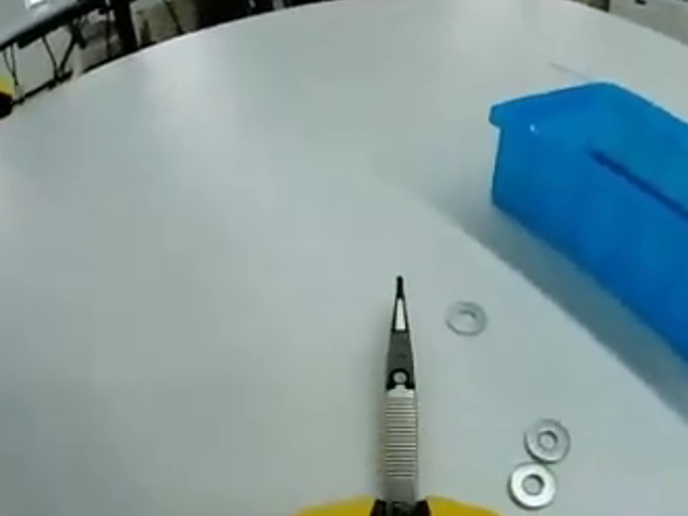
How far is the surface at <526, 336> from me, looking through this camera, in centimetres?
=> 15.8 cm.
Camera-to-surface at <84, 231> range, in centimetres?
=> 23.0 cm.
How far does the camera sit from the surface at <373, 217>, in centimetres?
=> 21.7 cm.
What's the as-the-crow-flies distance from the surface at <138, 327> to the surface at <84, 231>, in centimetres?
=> 9.7 cm.
